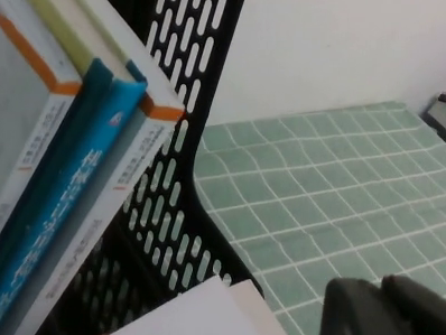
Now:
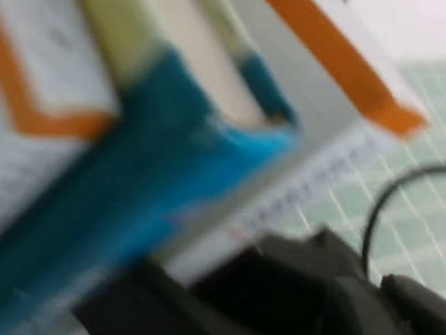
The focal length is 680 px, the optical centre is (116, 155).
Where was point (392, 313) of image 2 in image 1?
on the gripper
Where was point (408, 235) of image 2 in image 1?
[376, 220]
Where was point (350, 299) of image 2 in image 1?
on the gripper
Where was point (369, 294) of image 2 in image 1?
on the gripper
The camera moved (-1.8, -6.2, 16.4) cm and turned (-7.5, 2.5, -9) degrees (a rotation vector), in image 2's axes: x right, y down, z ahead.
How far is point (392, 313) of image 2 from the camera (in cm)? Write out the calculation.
In image 1: it moves with the camera, so can't triangulate
Estimated depth ~ 9.9 cm
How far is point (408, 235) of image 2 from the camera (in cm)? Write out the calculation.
In image 1: (376, 220)
Lens distortion: small
Corrected for the turn = (376, 220) rotated by (7.5, -2.5, 9) degrees = (335, 167)
Disparity in x = 335 - 408 = -73 px
Pixels from centre = 335 - 116 = 219 px
Depth = (focal length * move right - pixels from centre * move ahead) / disparity = (680 * (-1.8) - 219 * 16.4) / (-73) = (-1224 - 3591.6) / (-73) = -4815.6 / (-73) = 66.0 cm
